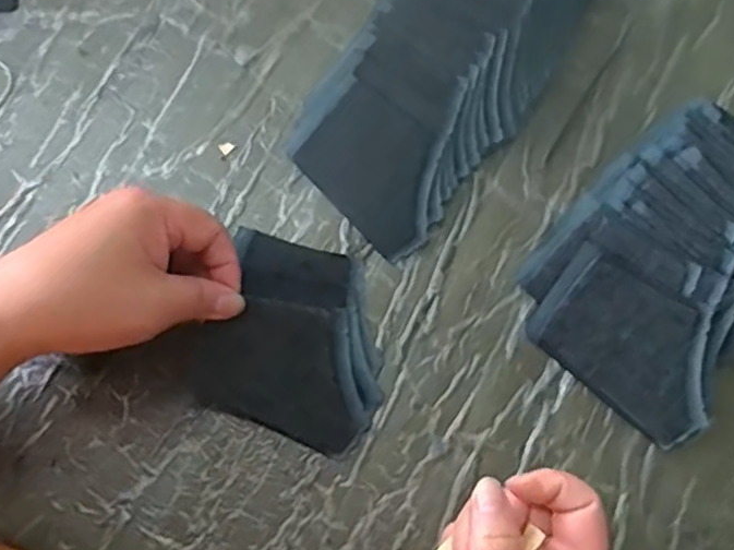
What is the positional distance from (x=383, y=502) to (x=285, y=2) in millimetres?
315

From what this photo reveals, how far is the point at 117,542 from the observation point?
14.47 inches

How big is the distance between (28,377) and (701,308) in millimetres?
367

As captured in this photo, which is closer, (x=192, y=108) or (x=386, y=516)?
(x=386, y=516)

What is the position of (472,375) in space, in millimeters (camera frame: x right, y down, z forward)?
(60, 57, 396)

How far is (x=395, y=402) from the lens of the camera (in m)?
0.391

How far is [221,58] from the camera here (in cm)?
43.7

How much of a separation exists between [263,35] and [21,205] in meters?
0.180

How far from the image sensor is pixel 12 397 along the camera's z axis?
0.380 metres

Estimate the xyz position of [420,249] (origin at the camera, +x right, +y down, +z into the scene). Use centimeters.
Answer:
(3.2, -1.6, 41.2)

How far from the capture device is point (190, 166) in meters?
0.421

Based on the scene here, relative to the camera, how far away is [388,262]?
0.411m

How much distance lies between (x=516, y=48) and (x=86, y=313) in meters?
0.286

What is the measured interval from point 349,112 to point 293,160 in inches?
1.77

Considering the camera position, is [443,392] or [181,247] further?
[443,392]

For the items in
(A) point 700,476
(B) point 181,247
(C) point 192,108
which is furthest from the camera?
(C) point 192,108

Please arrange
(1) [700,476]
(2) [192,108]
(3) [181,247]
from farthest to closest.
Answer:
(2) [192,108], (1) [700,476], (3) [181,247]

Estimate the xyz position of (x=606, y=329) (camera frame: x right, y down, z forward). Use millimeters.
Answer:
(134, 30, 387)

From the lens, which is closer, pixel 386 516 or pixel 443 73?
pixel 386 516

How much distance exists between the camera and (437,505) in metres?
0.377

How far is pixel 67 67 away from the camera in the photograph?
1.417 ft

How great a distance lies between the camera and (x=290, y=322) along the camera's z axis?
37.9cm

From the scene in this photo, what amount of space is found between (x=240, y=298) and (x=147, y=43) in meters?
0.190
